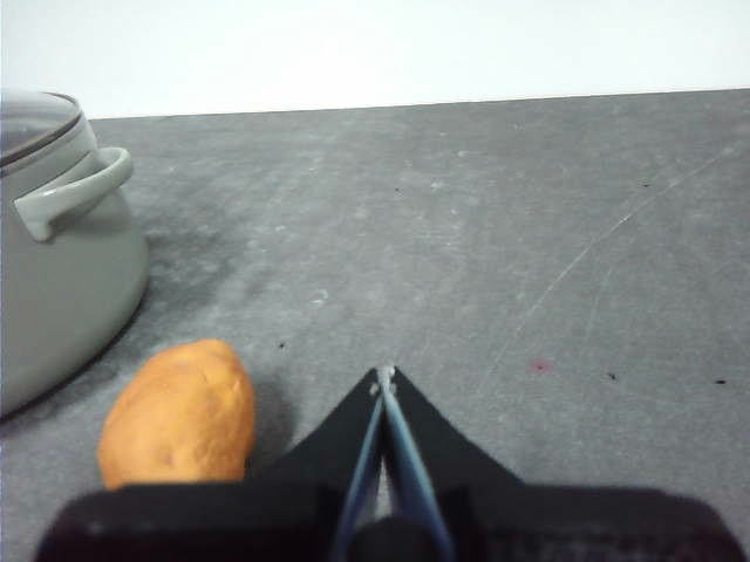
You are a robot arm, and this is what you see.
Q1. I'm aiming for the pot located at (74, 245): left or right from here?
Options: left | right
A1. left

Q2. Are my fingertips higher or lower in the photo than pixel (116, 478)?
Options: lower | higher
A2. higher

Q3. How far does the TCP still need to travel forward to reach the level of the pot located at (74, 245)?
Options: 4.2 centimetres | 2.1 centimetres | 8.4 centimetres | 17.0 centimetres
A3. 17.0 centimetres

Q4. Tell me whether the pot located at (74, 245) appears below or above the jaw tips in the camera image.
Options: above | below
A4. above

